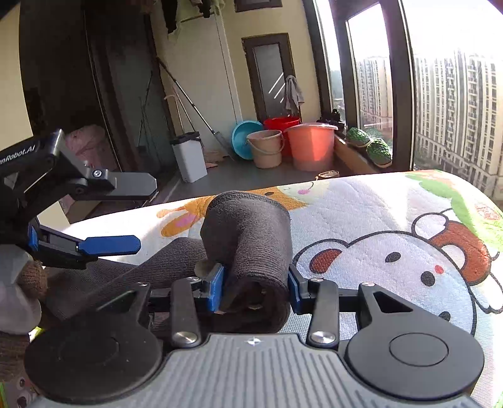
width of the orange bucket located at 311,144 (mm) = 332
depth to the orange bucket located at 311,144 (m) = 1.564
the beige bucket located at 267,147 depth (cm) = 175.0
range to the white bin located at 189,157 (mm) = 1771
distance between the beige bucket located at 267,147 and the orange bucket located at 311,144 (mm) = 354
